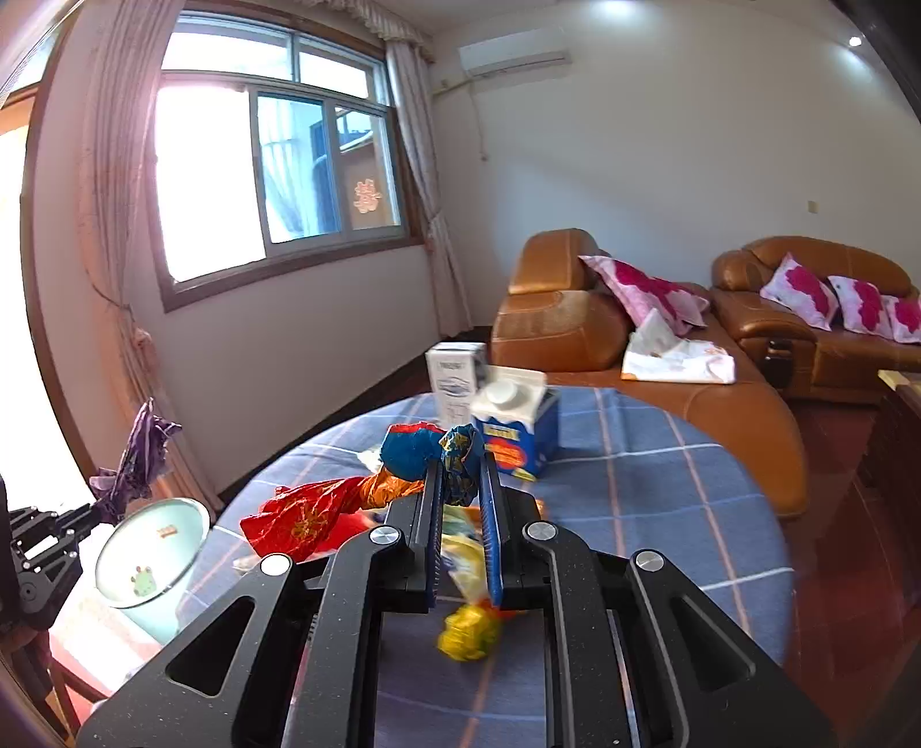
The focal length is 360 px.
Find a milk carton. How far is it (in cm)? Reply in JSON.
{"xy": [516, 411], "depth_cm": 34.3}
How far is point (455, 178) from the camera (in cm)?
243.6
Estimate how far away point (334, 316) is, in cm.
176.9
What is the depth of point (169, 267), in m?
0.95
